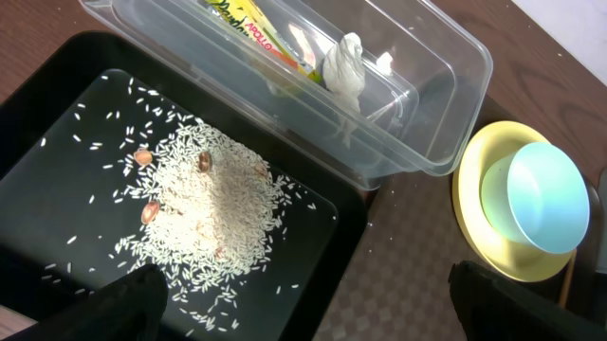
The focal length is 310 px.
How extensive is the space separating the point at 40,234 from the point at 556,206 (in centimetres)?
51.2

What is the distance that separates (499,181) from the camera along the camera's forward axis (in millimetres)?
343

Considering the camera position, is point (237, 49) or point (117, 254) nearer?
point (237, 49)

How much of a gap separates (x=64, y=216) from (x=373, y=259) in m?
0.272

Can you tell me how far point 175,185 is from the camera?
26.6 centimetres

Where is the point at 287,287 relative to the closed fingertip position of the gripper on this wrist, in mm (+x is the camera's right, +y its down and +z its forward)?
(-17, 70, 184)

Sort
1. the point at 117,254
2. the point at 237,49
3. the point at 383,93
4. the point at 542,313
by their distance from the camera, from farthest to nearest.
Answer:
1. the point at 383,93
2. the point at 117,254
3. the point at 237,49
4. the point at 542,313

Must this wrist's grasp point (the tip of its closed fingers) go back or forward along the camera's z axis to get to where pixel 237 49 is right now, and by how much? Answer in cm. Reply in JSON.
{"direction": "forward", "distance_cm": 11.7}

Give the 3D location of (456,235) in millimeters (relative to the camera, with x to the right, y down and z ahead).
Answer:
(169, 70, 348)

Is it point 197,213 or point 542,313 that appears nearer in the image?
point 542,313

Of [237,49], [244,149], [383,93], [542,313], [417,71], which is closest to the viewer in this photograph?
[542,313]

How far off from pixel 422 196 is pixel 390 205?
1.71 inches

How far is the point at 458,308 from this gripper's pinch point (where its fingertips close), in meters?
0.048

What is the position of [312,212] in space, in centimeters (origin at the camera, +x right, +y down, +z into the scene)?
(0.5, 3.8, 30.0)

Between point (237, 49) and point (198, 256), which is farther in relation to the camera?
point (198, 256)

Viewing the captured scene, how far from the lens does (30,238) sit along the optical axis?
22.9 cm

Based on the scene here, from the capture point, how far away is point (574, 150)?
44.2 centimetres

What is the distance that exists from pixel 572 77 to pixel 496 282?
22.58 inches

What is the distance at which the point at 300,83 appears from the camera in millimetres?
213

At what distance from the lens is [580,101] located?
471mm

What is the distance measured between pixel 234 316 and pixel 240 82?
20.1cm

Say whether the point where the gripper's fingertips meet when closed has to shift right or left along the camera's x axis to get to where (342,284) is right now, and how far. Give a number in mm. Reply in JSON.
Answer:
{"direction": "right", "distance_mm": 35}

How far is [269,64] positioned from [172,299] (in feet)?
0.655

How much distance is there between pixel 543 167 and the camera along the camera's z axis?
0.360 meters

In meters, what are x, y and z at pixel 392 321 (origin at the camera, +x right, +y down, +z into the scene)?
(0.084, 0.147, 0.304)

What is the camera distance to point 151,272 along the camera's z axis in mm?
88

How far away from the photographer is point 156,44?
28.3 cm
